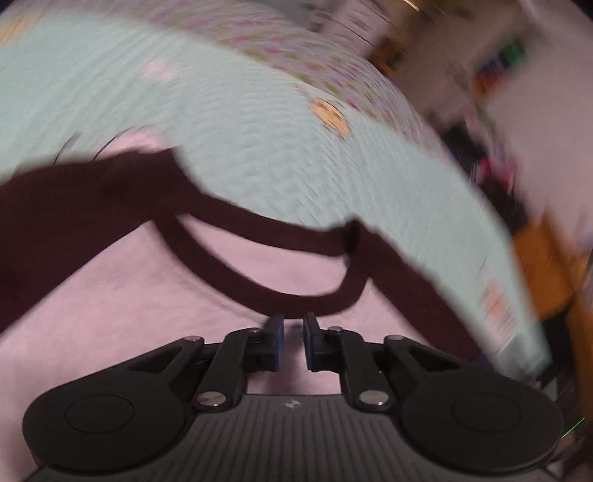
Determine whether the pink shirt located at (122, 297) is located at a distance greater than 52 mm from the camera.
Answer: yes
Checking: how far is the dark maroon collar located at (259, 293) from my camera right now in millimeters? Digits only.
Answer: 157
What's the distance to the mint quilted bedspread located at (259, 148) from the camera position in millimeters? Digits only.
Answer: 251
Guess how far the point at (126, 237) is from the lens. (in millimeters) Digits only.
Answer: 131
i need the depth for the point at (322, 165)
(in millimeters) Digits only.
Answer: 296
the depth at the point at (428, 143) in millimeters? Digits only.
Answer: 727
